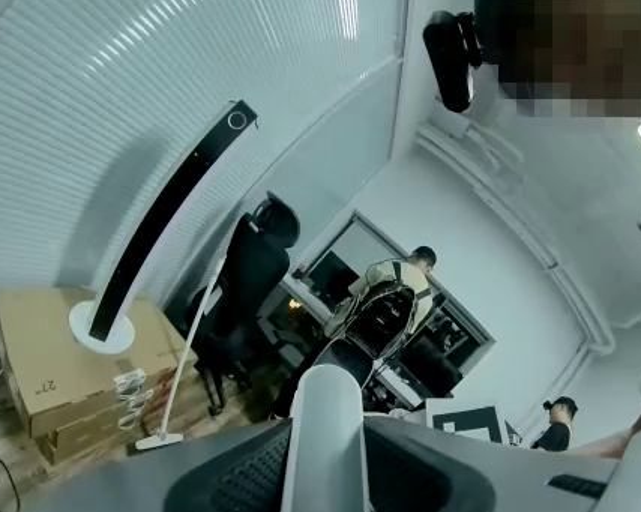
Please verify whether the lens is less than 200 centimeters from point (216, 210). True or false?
true
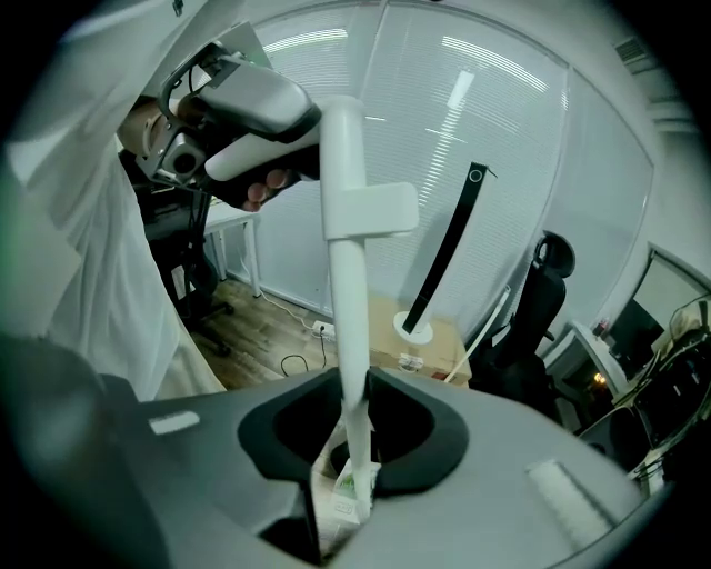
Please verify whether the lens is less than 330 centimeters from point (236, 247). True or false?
true
